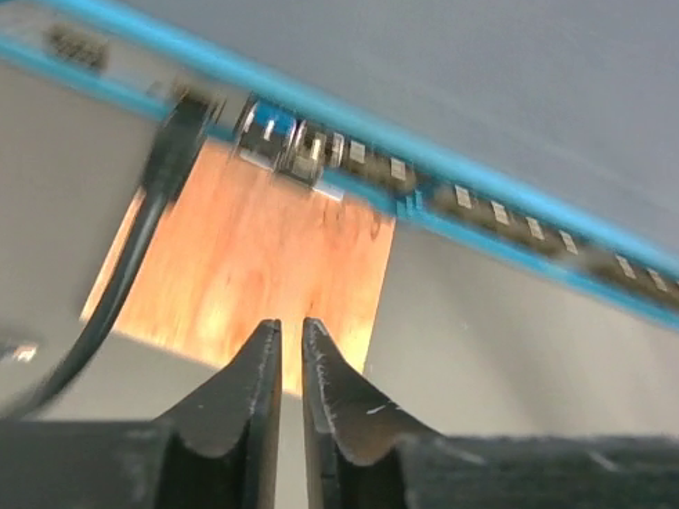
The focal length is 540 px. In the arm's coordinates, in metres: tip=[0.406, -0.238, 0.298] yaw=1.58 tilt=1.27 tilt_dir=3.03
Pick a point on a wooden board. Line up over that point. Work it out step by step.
Wooden board: pixel (249, 248)
Spot straight below the gripper: (160, 419)
Gap right in the image ~ 0.059 m
Gap up in the image ~ 0.136 m
Image right, in the arm's axes = (cos(yaw), sin(yaw)) = (cos(1.58), sin(1.58)) = (-0.009, 1.000)
Image up, in the arm's axes = (-sin(yaw), cos(yaw)) = (-1.000, -0.009)
Move = gap right * image right + gap up * image up = 0.059 * (-0.009, 1.000) + 0.136 * (-1.000, -0.009) = (-0.137, 0.058) m
Goal = tip + move = (0.406, -0.238) + (-0.137, 0.058) = (0.269, -0.180) m
Length of the move = sqrt((-0.137)**2 + 0.058**2) = 0.149 m
Lined up before the move (within 0.02 m)? 0.149 >= 0.02, so no
